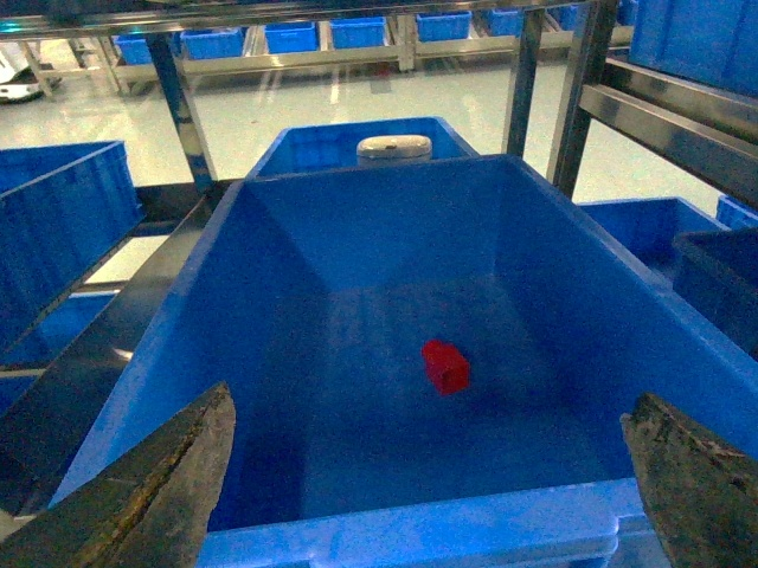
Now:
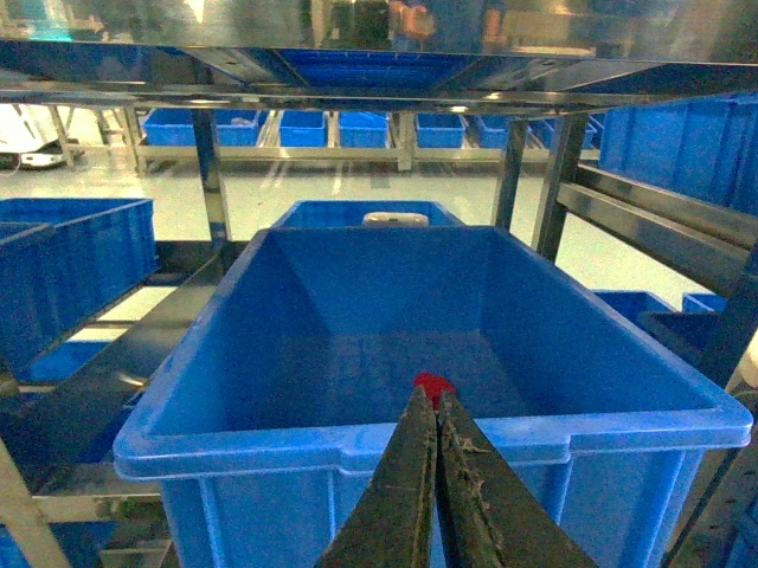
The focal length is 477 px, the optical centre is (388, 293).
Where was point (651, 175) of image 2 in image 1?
[697, 66]
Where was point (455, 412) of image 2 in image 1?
on the gripper
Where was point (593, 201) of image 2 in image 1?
[623, 107]
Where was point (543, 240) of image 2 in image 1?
[563, 155]
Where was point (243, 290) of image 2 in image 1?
[211, 273]
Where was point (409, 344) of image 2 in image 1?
[415, 297]
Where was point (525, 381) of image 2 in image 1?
[547, 342]
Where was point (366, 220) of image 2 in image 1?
[360, 150]
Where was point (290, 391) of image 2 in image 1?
[286, 366]
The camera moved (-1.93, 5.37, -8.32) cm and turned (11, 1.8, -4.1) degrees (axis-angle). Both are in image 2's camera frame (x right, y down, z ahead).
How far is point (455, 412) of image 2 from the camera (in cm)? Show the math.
Same point in image 1: it moves with the camera, so can't triangulate
Estimated depth ≈ 8.8 cm
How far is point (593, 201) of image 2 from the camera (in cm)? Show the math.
Same point in image 1: (623, 107)
Lens distortion: small
Without the rotation = (623, 107) rotated by (-11, -1.8, 4.1) degrees = (602, 223)
Shift in y = 223 - 201 = 22 px
Pixels from centre = 223 - 293 = -70 px
Depth = (focal length · move down - pixels from centre · move ahead) / shift = (477 · 5.37 - (-70) · (-8.32)) / 22 = (2561.49 - 582.4) / 22 = 1979.09 / 22 = 90.0 cm
